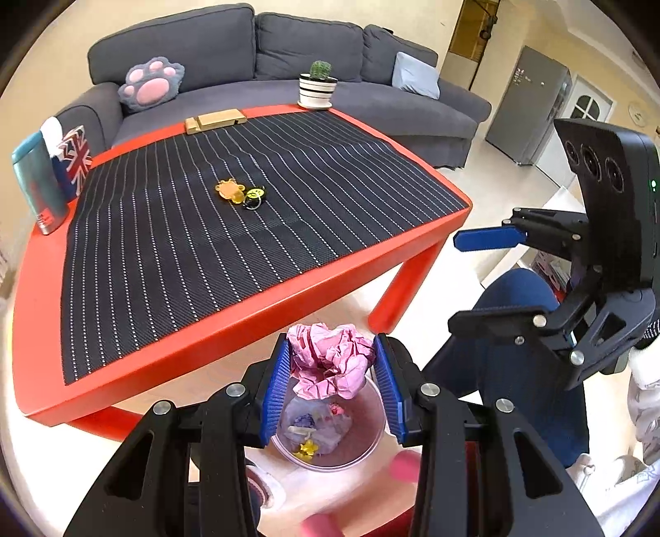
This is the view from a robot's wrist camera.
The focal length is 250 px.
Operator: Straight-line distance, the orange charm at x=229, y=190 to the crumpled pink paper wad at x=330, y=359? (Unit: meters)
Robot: about 0.253 m
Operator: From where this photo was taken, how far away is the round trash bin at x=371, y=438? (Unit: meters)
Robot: about 0.400 m
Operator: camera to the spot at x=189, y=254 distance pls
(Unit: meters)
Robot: about 0.222 m
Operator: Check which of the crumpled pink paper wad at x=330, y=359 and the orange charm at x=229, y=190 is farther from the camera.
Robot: the orange charm
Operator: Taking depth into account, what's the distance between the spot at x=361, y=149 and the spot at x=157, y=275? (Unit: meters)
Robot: about 0.386 m
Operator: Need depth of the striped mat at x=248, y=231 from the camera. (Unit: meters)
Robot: about 0.251 m
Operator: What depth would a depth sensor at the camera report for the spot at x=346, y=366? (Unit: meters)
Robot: about 0.098 m
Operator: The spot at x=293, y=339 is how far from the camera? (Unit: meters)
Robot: about 0.108 m
